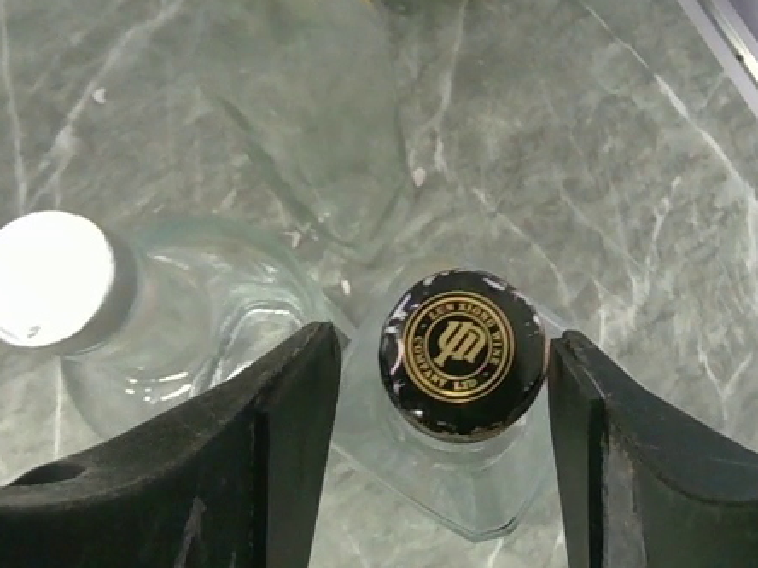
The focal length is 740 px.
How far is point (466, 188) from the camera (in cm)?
42.3
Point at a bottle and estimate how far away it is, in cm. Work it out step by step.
Location: (301, 69)
Edges: (208, 70), (383, 24)
Size in pixels = √((383 − 208)² + (70 − 24)²) = 181 px
True size ≈ 5.9 cm
Distance from the camera = focal length × true size / size in pixels = 740 × 5.9 / 181 = 24.1 cm
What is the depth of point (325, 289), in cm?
40.6
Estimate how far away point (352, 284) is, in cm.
40.8
